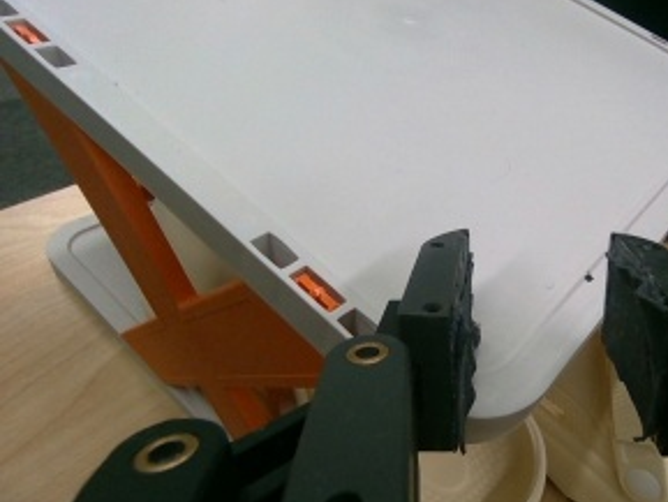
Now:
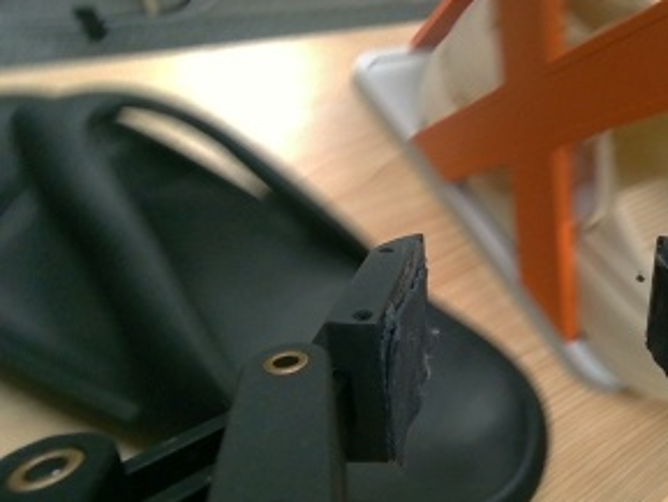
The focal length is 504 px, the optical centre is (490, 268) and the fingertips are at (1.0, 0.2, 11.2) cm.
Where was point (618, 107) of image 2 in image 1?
[252, 369]
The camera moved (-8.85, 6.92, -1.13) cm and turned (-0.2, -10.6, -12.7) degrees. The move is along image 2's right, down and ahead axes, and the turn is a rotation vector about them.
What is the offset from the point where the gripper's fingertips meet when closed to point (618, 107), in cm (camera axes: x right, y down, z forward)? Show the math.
In image 1: (252, 369)
Lens distortion: small
Corrected for the turn = (252, 369) rotated by (0.2, 10.6, 12.7) degrees = (343, 319)
Shift in x = 343 - 618 = -275 px
Pixels from centre = 343 - 490 = -147 px
Depth = (focal length * move right - pixels from centre * move ahead) / shift = (504 * (-8.85) - (-147) * (-1.13)) / (-275) = (-4460.4 - 166.11) / (-275) = -4626.51 / (-275) = 16.8 cm
Right of the camera = (x - centre x) * depth / focal length = (618 - 490) * 16.8 / 504 = 4.3 cm
Down from the camera = (y - centre y) * depth / focal length = (107 - 268) * 16.8 / 504 = -5.4 cm
Offset = (right, down, depth) - fingertips = (4.3, -5.4, 16.8) - (1.0, 0.2, 11.2) = (3.3, -5.6, 5.6) cm
Between the fingers? no
